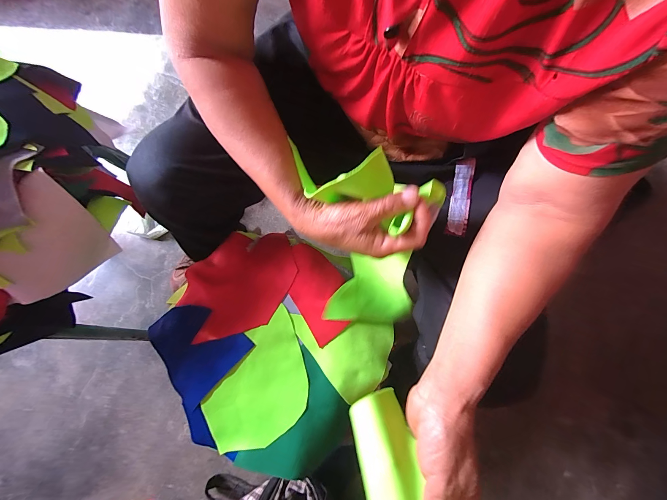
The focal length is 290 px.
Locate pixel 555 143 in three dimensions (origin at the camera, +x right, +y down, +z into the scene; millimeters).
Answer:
(170, -82, 220)

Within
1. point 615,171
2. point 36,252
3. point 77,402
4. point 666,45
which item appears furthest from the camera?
point 77,402

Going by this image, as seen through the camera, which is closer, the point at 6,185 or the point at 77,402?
the point at 6,185

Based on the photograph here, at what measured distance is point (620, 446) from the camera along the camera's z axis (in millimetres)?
611

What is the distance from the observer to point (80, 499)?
626 mm

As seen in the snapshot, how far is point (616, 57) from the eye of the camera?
0.163 metres

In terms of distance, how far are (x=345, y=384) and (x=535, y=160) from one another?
345mm

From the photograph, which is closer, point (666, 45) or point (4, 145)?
point (666, 45)

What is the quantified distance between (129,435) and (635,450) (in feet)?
3.608

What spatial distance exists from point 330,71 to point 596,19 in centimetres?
20.4

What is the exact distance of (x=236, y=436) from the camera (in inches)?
15.21

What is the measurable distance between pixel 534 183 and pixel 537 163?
0.057 feet

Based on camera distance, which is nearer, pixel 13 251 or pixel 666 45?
pixel 666 45

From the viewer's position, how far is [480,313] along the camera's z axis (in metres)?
0.259

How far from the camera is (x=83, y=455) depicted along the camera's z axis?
25.44 inches

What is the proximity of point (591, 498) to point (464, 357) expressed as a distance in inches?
28.64

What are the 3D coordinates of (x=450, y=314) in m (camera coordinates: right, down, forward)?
(0.118, 0.065, 0.289)

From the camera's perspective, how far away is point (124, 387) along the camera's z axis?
2.246 ft

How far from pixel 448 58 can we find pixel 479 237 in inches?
6.61

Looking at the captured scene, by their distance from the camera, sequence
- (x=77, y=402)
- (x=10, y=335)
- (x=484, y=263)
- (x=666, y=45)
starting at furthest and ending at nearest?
1. (x=77, y=402)
2. (x=10, y=335)
3. (x=484, y=263)
4. (x=666, y=45)

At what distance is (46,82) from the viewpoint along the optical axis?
0.365m

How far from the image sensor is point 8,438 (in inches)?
25.24

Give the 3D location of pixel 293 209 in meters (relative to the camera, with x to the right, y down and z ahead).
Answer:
(-0.041, -0.041, 0.294)
